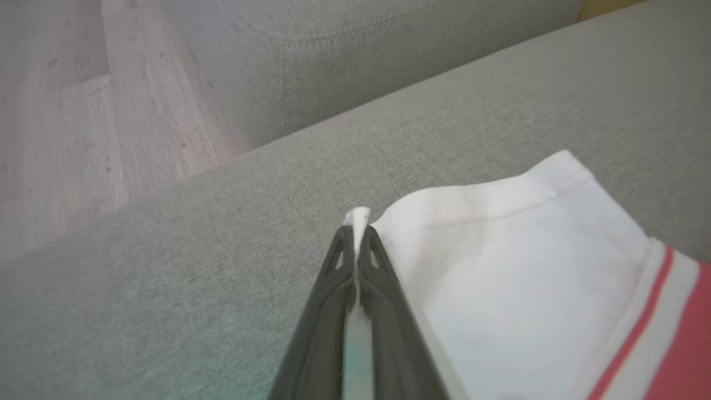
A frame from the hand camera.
<question>How far away does the point at (574, 129) sit from the point where this was shot? (in cm) Tell me briefly.</question>
<answer>15.7 centimetres from the camera.</answer>
<question>I want the one farther from the camera, the point at (141, 119) or the point at (476, 33). Tell me briefly.</question>
<answer>I'd go with the point at (141, 119).</answer>
<question>More than 10 centimetres between the camera and the point at (263, 55)?</question>
<answer>Yep</answer>
<question>Tell me how far into the scene the point at (230, 187) sits, measured from the camera. (in cm) Tell me briefly.</question>
<answer>I'd estimate 14.4 centimetres.</answer>
<question>i need the depth for the point at (629, 148)
(in cm) Tell me briefly.</question>
<answer>About 14.8 centimetres.</answer>
<question>the camera and the point at (448, 132) more than 30 centimetres apart?</question>
<answer>Nope</answer>
